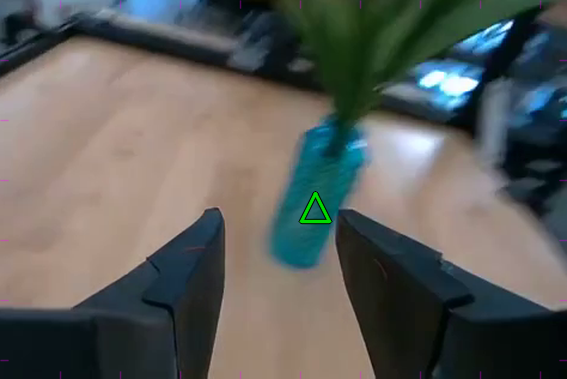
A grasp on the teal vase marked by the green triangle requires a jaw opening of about 48 millimeters.
